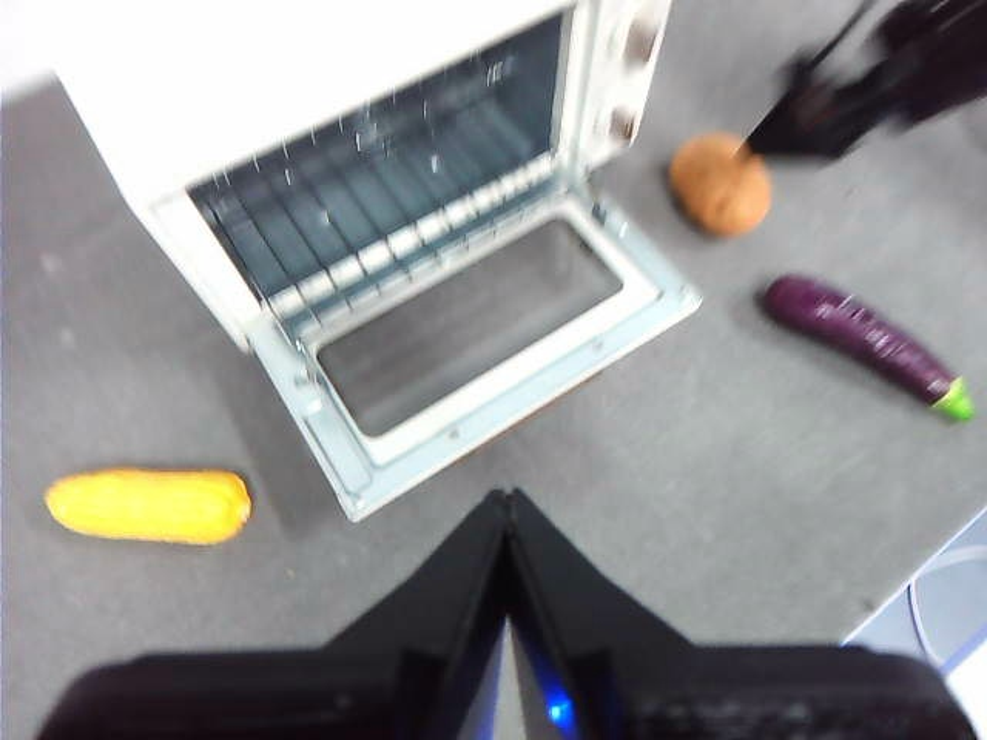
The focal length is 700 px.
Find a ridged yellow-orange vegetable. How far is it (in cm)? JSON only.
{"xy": [193, 507], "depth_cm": 45.9}
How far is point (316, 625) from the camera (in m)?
0.469
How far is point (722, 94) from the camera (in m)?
0.659
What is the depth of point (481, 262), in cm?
58.5
